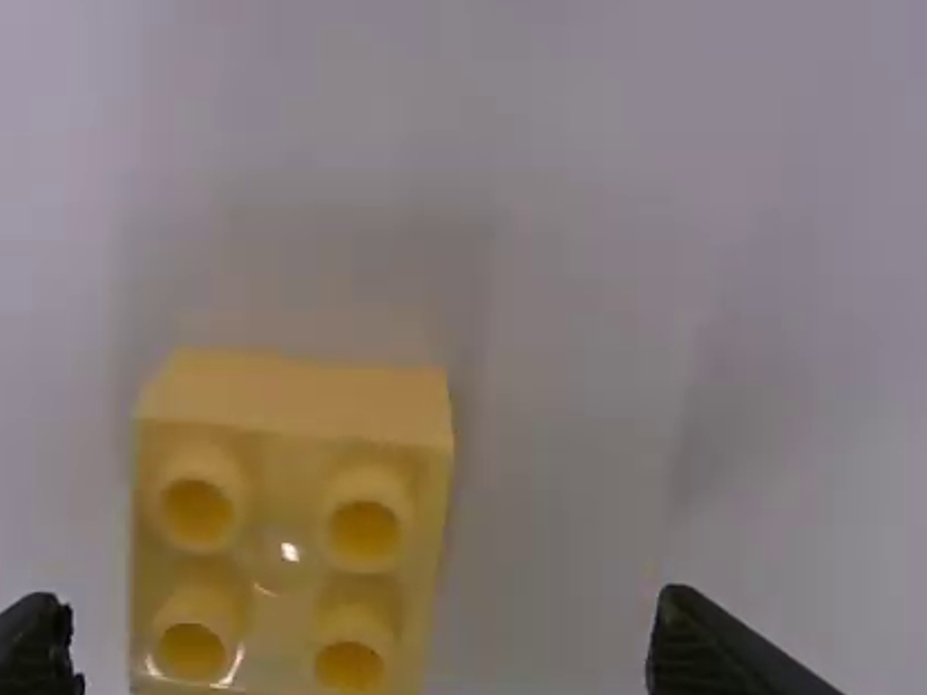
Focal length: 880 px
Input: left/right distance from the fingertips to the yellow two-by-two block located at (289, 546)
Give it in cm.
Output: left by 0.7 cm
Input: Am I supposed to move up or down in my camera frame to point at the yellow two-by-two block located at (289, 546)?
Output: up
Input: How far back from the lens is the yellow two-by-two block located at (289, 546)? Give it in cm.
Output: ~8.8 cm
